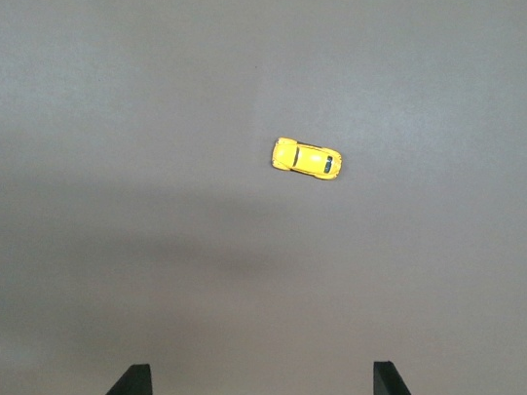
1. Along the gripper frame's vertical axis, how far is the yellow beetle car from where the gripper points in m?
up by 0.116m
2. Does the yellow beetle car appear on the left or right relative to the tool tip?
right
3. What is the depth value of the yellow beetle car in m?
0.549m
